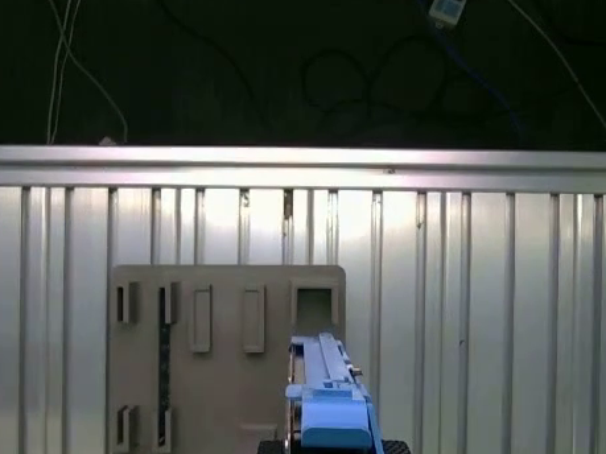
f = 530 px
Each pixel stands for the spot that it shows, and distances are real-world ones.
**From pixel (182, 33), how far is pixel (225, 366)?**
109.5 centimeters

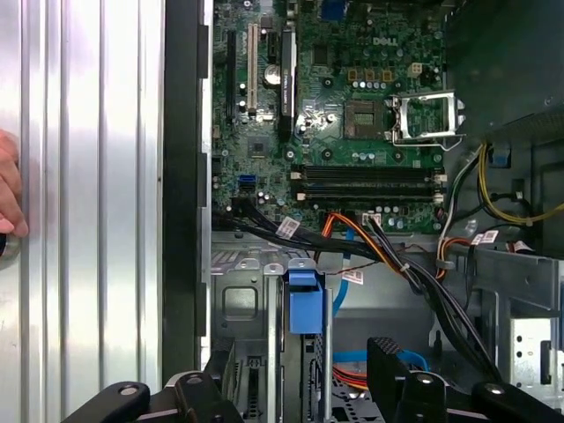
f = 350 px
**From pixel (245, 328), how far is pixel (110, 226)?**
17.8 centimeters

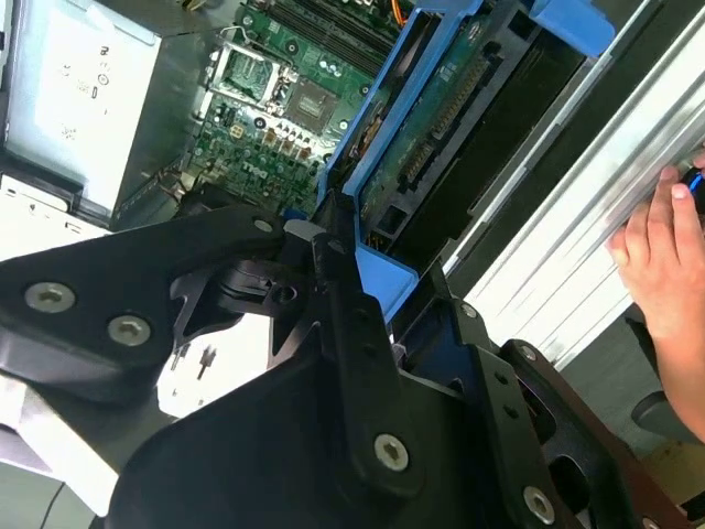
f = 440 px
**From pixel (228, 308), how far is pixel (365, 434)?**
5.3 centimeters

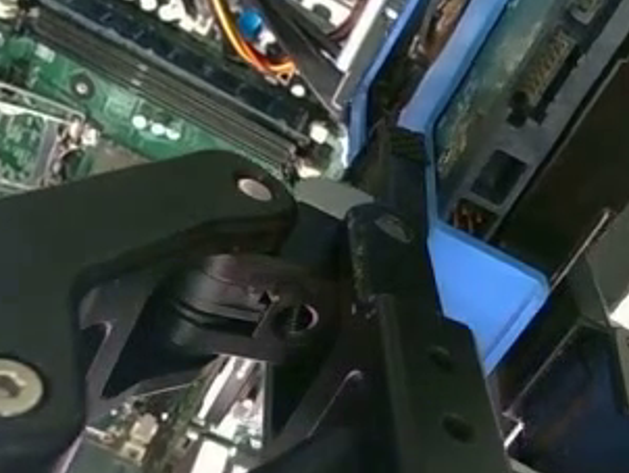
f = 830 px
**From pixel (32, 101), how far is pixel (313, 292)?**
33.1 centimeters

